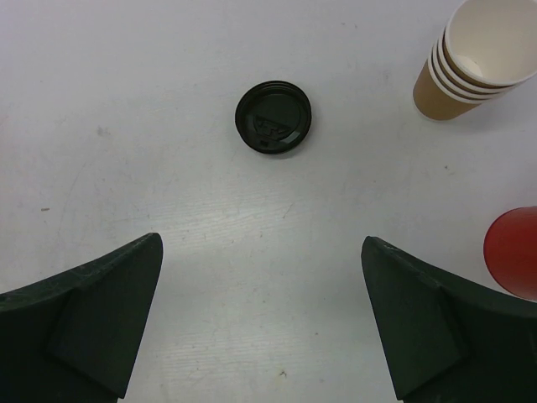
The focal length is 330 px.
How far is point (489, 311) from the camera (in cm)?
6.5
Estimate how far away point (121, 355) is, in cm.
10.8
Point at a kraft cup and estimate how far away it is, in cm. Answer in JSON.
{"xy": [435, 101], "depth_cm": 34.9}
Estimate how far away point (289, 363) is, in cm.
38.6
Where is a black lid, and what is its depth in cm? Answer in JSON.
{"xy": [273, 115], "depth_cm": 41.0}
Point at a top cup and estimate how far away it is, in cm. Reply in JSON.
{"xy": [491, 34], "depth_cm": 29.6}
